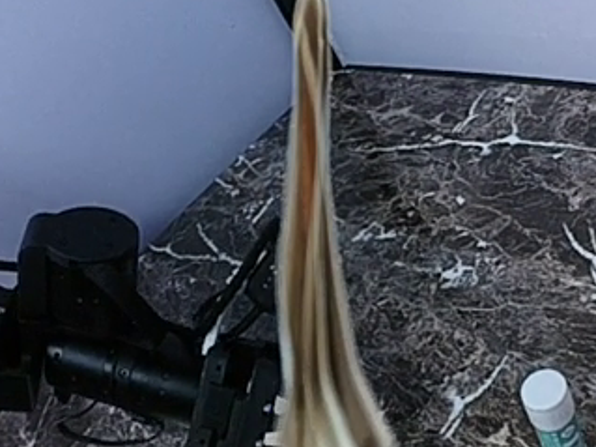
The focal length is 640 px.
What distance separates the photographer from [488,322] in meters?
0.442

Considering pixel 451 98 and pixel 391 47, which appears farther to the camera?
pixel 391 47

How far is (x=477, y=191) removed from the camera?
548mm

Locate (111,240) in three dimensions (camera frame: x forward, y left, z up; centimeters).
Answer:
(36.0, 10.8, -1.0)

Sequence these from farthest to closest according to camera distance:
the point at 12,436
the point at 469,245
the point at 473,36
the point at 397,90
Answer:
the point at 397,90 → the point at 473,36 → the point at 12,436 → the point at 469,245

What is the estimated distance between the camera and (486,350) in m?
0.426

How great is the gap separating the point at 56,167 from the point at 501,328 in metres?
0.537

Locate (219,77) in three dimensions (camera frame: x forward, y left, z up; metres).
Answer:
(0.834, 0.105, 0.193)

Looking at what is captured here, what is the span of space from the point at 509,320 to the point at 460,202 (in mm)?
144

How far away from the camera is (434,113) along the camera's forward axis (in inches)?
26.37

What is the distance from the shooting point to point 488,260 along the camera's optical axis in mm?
485

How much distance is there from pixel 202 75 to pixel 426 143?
334 millimetres

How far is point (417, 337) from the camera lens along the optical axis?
0.466 metres

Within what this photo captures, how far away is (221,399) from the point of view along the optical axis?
354mm

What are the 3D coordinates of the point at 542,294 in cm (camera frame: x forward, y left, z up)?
(43.4, -17.5, -5.2)

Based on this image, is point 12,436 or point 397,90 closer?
point 12,436

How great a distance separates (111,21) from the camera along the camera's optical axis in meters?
0.726

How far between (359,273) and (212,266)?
18.5 centimetres

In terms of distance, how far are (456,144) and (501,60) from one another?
0.443 ft

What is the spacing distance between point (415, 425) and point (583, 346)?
0.123 m

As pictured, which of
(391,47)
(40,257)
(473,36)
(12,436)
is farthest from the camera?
(391,47)

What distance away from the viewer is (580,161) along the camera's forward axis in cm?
50.8
